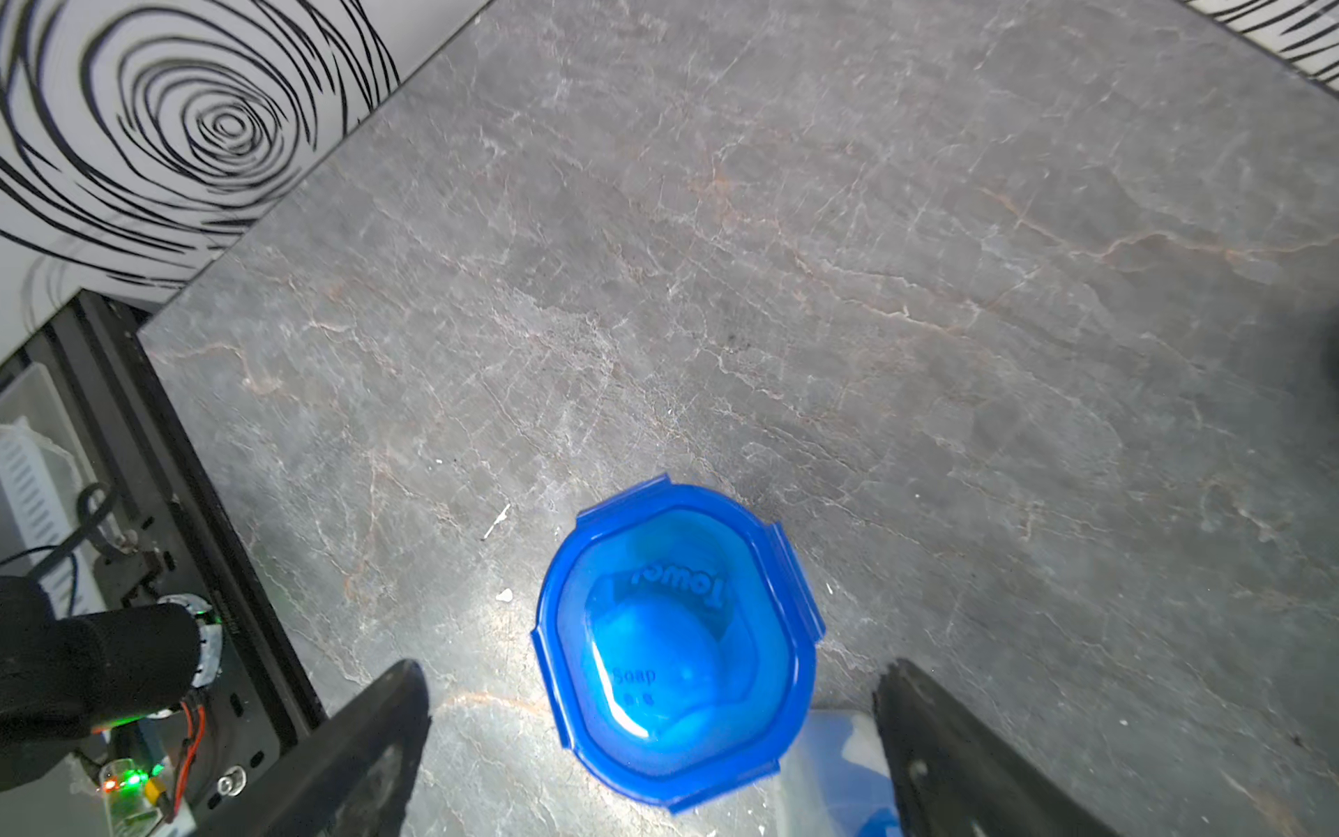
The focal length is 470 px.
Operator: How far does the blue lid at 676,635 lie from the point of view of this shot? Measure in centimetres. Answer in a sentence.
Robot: The depth is 14.1 centimetres.
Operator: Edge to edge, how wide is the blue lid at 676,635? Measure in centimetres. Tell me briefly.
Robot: Something like 8.5 centimetres.
